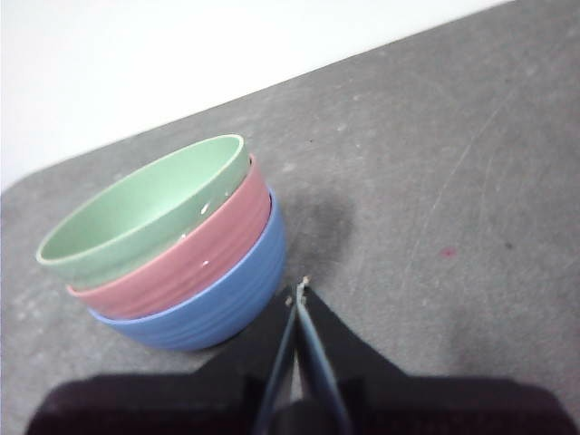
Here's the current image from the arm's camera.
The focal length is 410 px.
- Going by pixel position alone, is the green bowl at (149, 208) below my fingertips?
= no
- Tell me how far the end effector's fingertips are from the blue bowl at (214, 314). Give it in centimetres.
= 13.2
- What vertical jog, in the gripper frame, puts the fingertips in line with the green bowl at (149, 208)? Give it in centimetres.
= down: 4.8
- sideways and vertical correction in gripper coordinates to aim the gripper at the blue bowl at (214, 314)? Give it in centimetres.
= left: 5.1, down: 7.5
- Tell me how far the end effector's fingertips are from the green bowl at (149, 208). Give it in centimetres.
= 25.1
